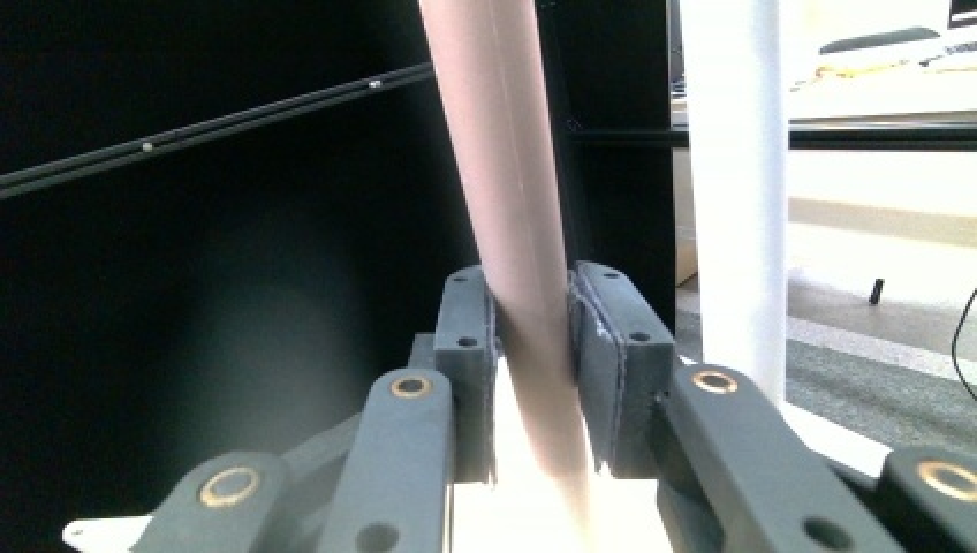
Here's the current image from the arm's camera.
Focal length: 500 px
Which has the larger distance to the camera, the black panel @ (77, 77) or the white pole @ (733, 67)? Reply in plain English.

Comparing the white pole @ (733, 67) and the black panel @ (77, 77), the more distant object is the black panel.

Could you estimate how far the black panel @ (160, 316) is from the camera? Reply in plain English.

The depth of the black panel @ (160, 316) is 114.2 centimetres.

